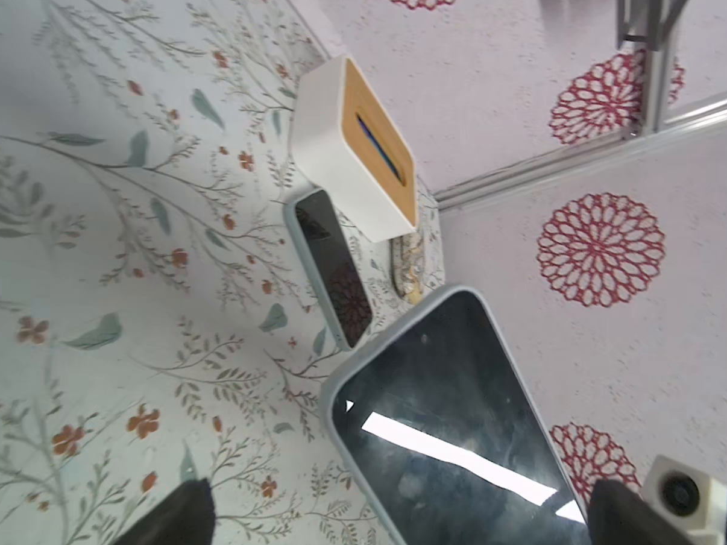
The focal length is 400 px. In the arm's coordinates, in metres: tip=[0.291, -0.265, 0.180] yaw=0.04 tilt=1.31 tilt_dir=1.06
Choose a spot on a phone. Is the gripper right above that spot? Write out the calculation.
Phone: pixel (433, 421)
Where the gripper would land: (23, 503)
Offset right in the picture ≈ 0.039 m
Offset up in the picture ≈ 0.022 m
Picture right, in the arm's axes = (cos(yaw), sin(yaw)) = (cos(0.04), sin(0.04)) = (0.999, 0.040)
Picture up, in the arm's axes = (-sin(yaw), cos(yaw)) = (-0.040, 0.999)
Move = offset right × picture right + offset up × picture up = 0.039 × (0.999, 0.040) + 0.022 × (-0.040, 0.999) = (0.038, 0.024) m
Goal = tip + move = (0.291, -0.265) + (0.038, 0.024) = (0.329, -0.241) m
Length of the move = √(0.038² + 0.024²) = 0.045 m
Lined up (within 0.02 m)? 0.045 ≥ 0.02, so no
